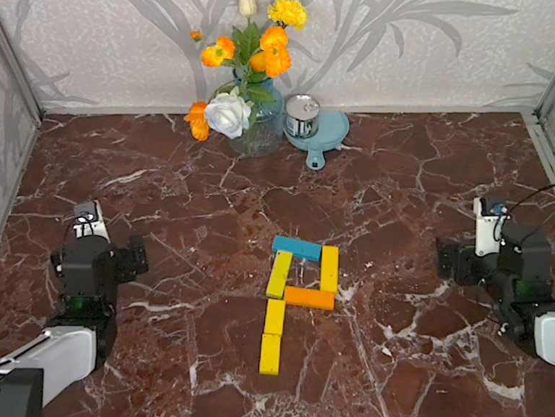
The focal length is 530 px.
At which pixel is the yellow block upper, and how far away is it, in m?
(278, 275), 0.959 m
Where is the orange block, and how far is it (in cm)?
(295, 296), 93.8 cm
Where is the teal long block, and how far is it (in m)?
(303, 249), 0.993 m
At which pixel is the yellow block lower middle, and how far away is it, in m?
(276, 306), 0.921 m
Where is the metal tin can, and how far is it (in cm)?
(303, 110), 116.2 cm
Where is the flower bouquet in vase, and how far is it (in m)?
(248, 110), 0.849 m
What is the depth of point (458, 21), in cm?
110.2
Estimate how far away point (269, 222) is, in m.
1.05
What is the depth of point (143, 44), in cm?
113.9
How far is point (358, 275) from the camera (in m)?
0.97
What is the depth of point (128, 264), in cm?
83.2
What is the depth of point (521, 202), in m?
1.08
